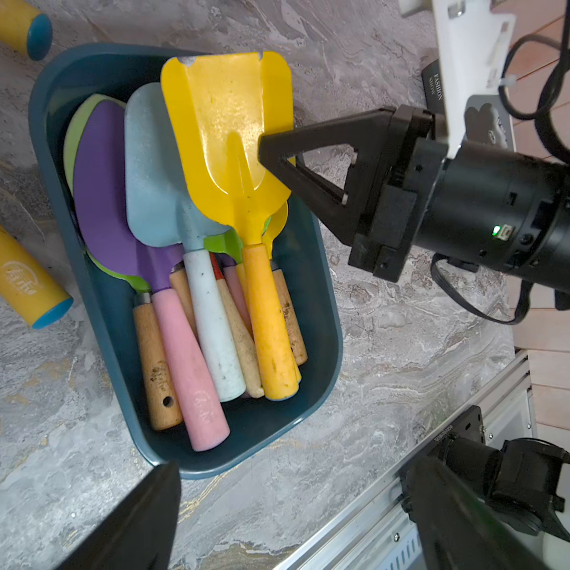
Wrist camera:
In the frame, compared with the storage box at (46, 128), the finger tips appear lower.
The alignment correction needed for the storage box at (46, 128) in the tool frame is 0.126 meters to the left and 0.084 meters up.
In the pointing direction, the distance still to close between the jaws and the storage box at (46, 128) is 0.117 meters.
